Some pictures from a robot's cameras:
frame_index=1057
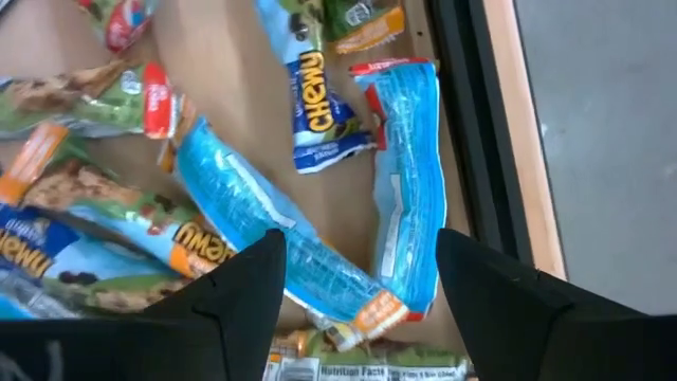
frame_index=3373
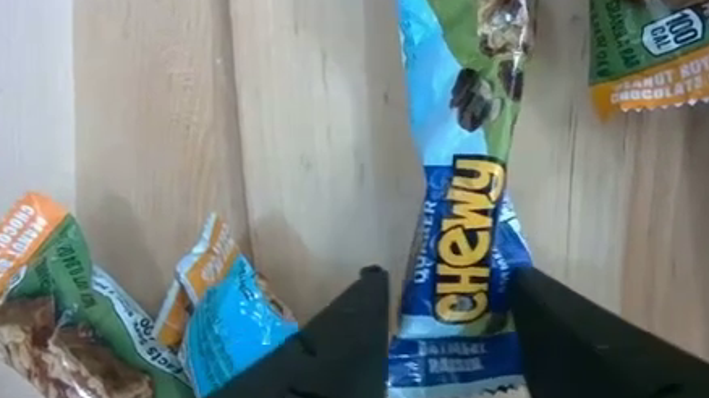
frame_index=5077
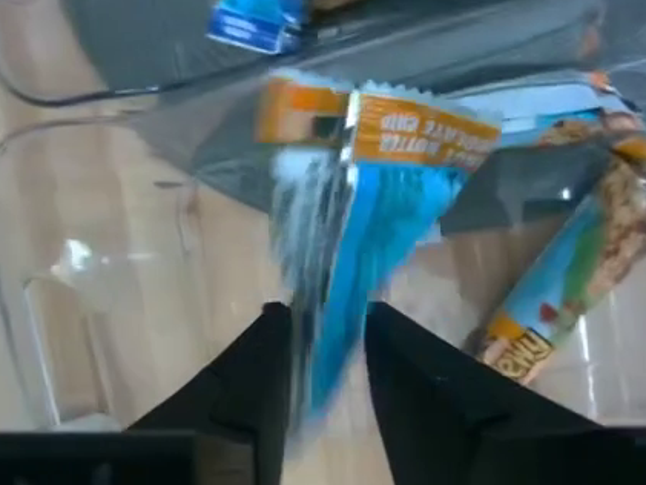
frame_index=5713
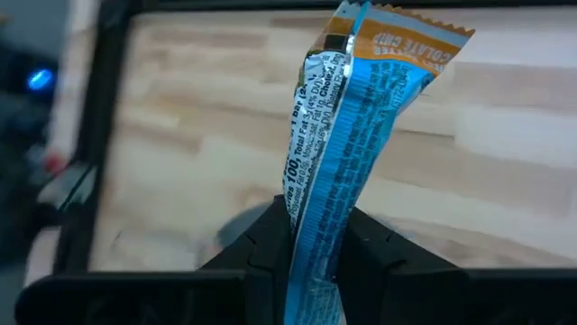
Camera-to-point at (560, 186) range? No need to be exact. 10 in
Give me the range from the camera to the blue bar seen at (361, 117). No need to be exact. 3 in
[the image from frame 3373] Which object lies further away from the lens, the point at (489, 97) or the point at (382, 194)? the point at (382, 194)
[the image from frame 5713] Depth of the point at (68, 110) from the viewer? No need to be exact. 22 in
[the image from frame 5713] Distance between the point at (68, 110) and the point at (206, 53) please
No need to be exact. 14 in
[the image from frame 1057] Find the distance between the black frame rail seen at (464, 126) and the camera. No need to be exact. 6 in
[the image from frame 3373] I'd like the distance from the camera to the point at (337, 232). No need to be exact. 5 in
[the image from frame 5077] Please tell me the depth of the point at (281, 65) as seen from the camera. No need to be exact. 9 in
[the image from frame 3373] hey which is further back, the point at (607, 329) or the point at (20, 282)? the point at (20, 282)
